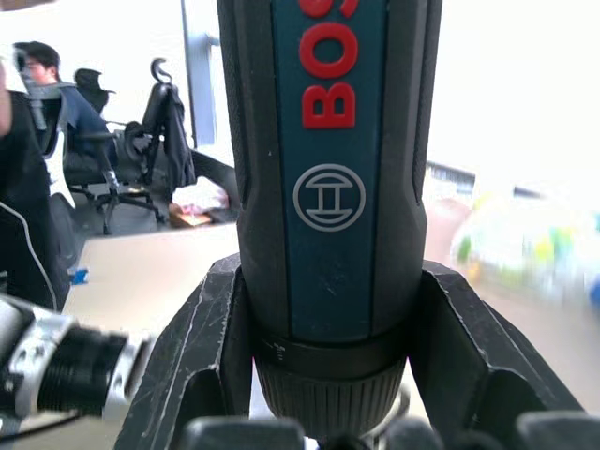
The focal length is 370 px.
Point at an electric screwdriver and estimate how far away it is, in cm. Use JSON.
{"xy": [330, 79], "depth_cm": 5.6}
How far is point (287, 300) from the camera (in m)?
0.07
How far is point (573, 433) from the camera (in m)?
0.05
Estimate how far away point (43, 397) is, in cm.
20.3
